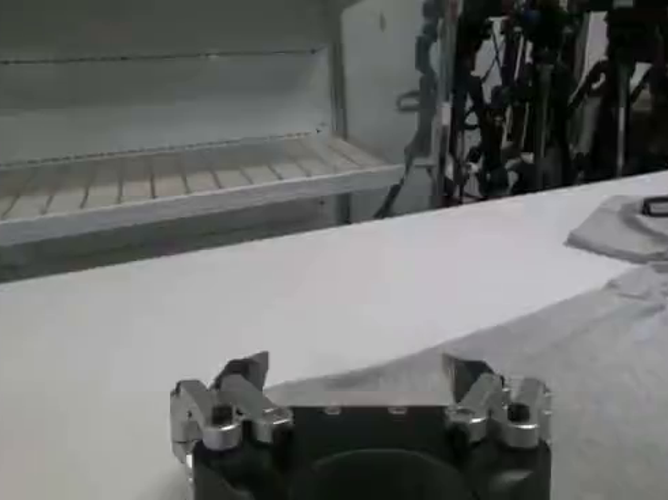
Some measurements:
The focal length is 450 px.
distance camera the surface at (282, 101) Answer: Somewhere near 45.1 inches.
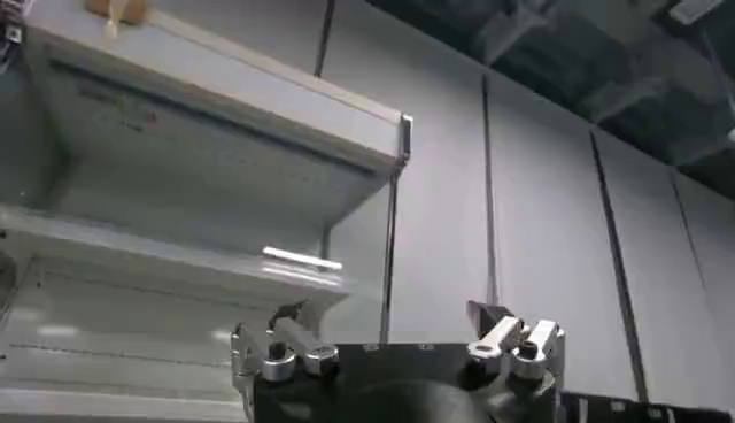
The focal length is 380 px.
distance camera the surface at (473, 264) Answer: Somewhere near 83.5 inches.
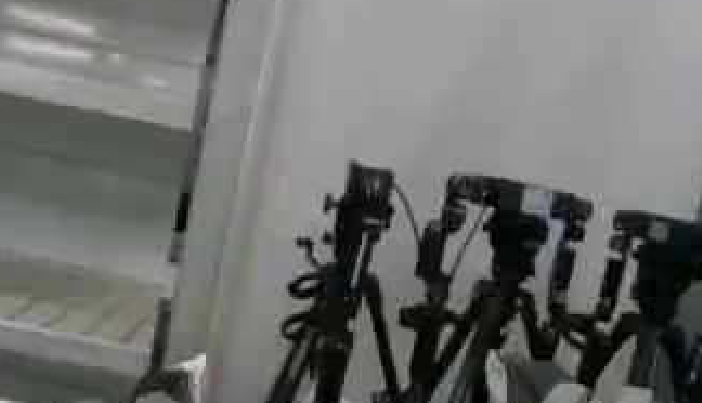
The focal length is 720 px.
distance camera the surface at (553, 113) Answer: Somewhere near 63.1 inches.
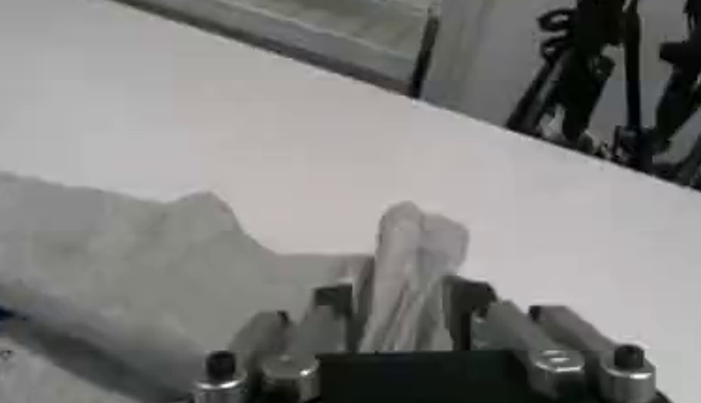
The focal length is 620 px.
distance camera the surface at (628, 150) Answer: Somewhere near 40.2 inches.
